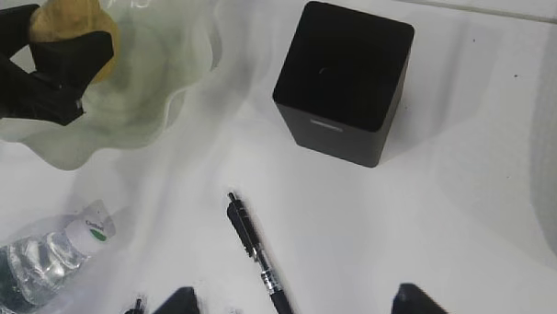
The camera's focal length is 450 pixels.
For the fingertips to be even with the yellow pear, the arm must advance 22.7 cm.
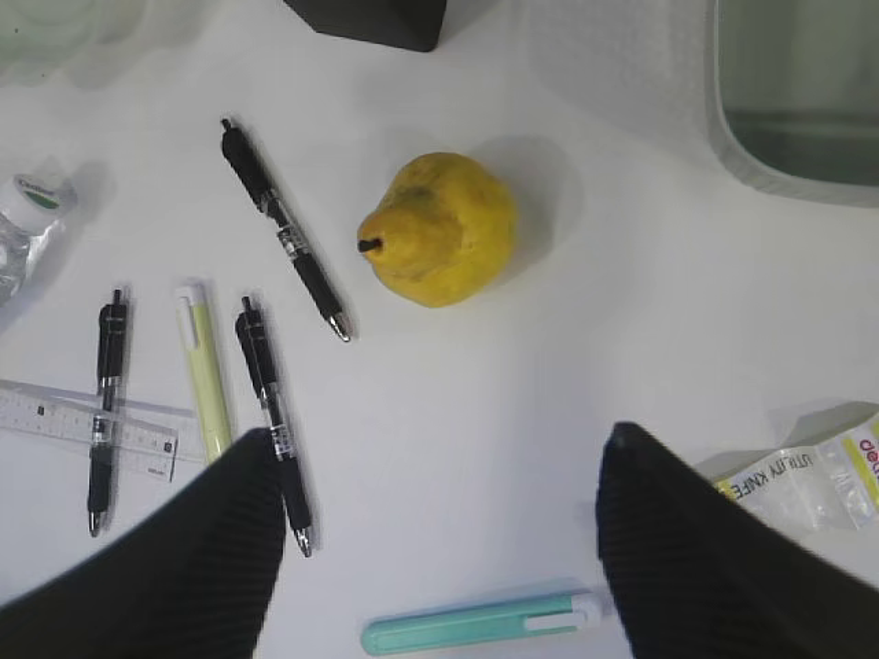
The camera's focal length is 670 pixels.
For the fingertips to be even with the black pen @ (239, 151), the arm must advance 28.8 cm.
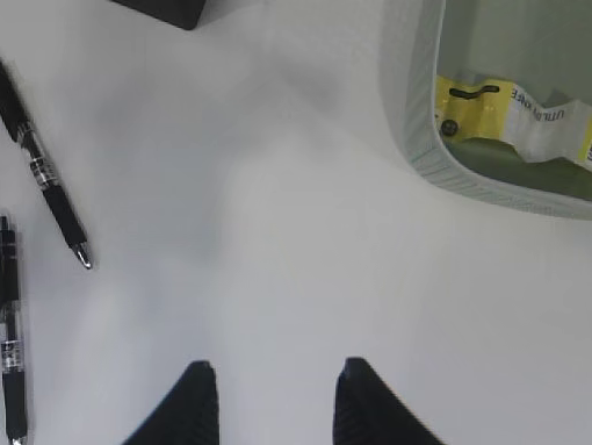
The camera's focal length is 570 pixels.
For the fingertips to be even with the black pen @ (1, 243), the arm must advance 22.1 cm.
